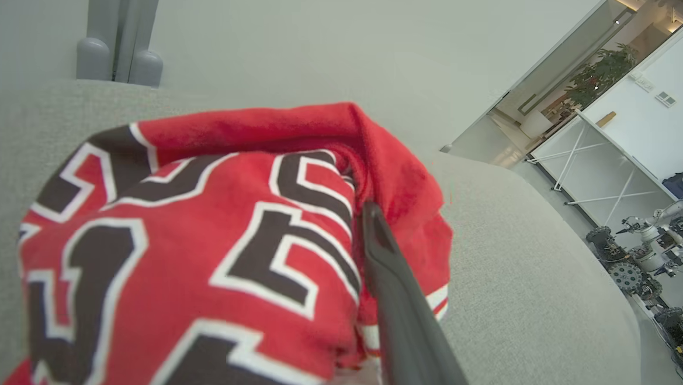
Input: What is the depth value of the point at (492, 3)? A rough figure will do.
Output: That's 60 centimeters.
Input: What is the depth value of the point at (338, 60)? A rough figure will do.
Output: That's 57 centimeters.
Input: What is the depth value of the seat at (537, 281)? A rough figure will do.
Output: That's 39 centimeters.
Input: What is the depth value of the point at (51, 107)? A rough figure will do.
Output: That's 18 centimeters.
